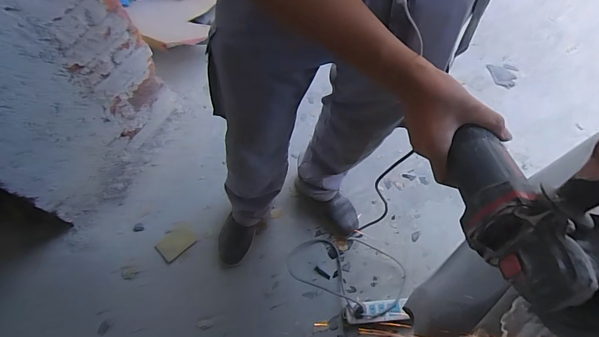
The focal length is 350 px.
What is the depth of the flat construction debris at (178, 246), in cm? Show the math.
Opposite edges: (162, 257), (192, 232)
Physical span ≈ 12.3 cm
Apparent span = √((192 − 162)² + (257 − 232)²) = 39 px
Distance = focal length × physical span / apparent span = 350 × 12.3 / 39 = 110.4 cm
